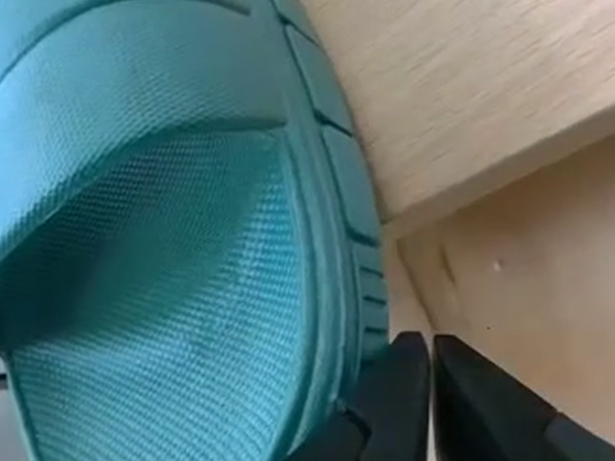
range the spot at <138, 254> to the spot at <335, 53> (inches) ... 2.6
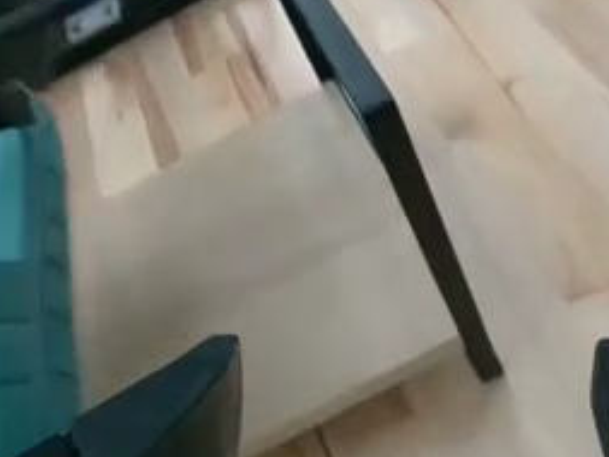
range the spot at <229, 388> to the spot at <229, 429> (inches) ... 0.2
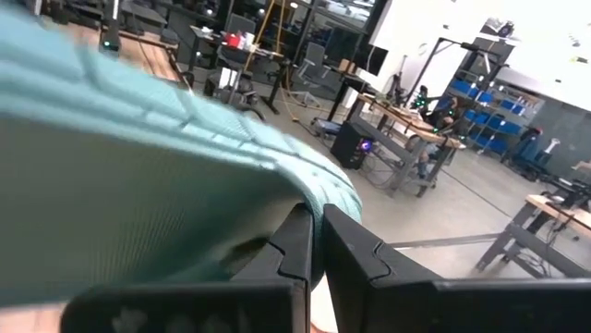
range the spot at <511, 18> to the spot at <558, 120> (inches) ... 71.1
